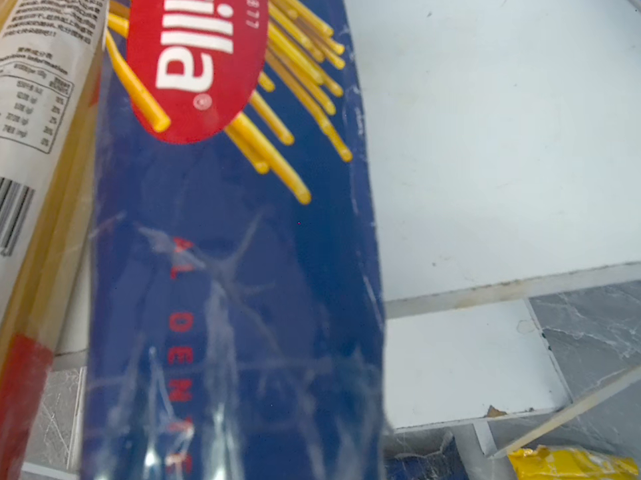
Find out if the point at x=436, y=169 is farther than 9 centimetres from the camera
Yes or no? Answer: Yes.
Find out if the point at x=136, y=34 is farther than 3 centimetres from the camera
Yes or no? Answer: Yes.
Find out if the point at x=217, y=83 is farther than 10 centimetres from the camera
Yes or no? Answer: No.
